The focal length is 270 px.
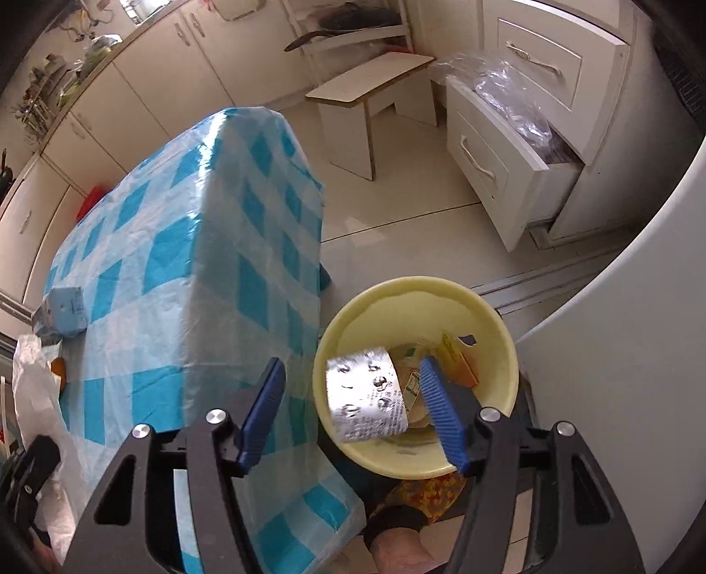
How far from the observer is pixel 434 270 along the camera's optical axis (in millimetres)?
558

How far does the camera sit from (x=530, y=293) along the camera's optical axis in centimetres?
49.0

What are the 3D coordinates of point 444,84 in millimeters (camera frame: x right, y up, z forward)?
(181, 420, 396)

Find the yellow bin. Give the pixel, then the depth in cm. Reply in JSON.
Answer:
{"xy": [503, 353], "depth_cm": 24.8}

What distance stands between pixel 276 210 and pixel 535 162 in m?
0.36

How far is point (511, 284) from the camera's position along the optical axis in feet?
1.67

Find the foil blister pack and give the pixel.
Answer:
(366, 395)

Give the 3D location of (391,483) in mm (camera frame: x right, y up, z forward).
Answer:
(66, -323, 385)

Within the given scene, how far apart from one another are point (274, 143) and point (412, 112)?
0.63 meters

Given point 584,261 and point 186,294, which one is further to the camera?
point 584,261

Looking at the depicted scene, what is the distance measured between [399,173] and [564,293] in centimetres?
52.0

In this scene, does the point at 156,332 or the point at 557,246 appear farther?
the point at 557,246

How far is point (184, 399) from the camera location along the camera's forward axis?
11.5 centimetres

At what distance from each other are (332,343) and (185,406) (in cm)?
19.1

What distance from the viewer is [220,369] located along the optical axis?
0.485 feet

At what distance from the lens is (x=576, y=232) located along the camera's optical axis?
412mm

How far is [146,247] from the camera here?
0.17m

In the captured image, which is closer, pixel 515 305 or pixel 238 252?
pixel 238 252

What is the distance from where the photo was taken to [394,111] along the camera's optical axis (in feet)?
2.66
